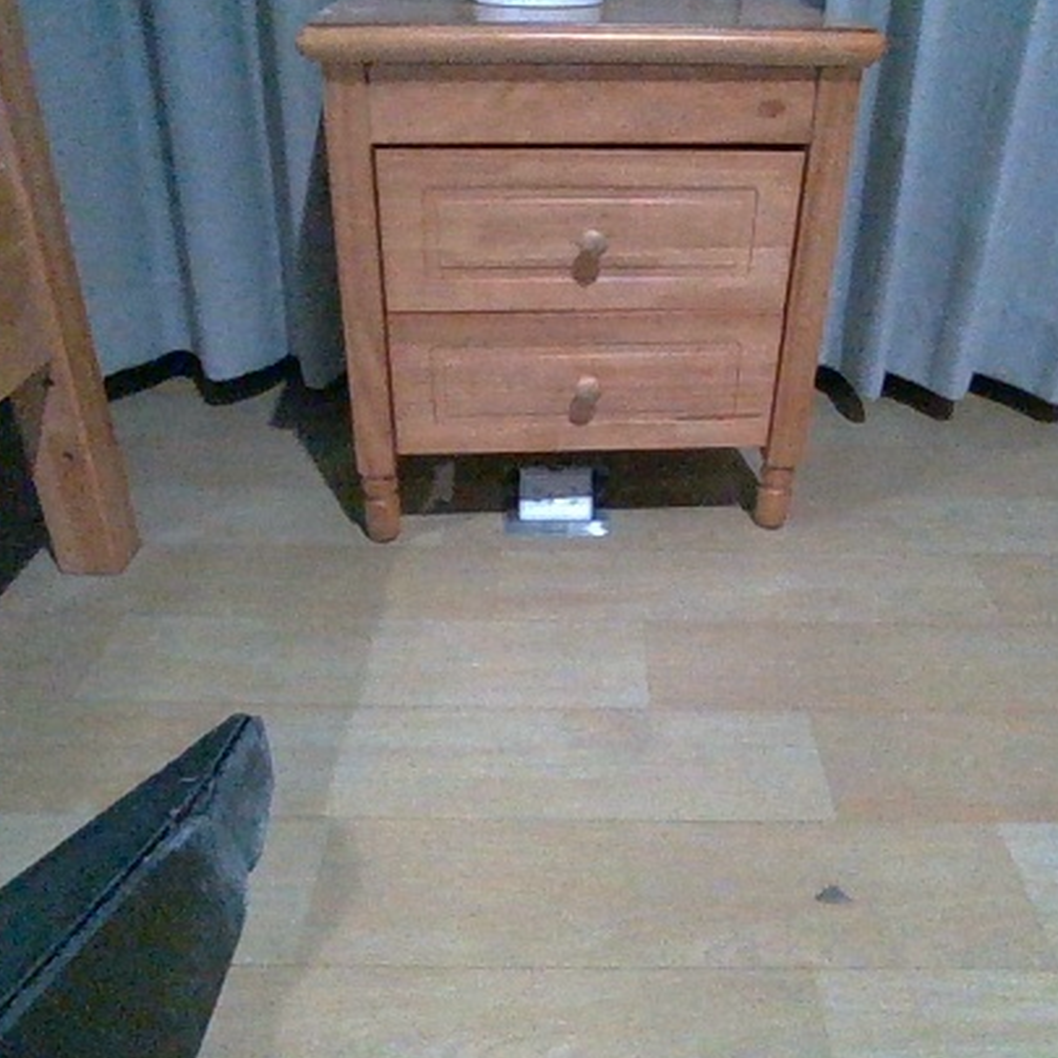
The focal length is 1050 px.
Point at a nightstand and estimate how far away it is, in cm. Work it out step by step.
Location: (591, 202)
Edge pixels: (340, 267), (831, 251)
Apparent size = √((831 - 340)² + (267 - 251)²) = 491 px
Real size ≈ 43.4 cm
Depth = focal length × real size / apparent size = 1050 × 43.4 / 491 = 92.8 cm
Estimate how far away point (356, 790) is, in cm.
80.1
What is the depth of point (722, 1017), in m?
0.639
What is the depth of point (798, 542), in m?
1.123
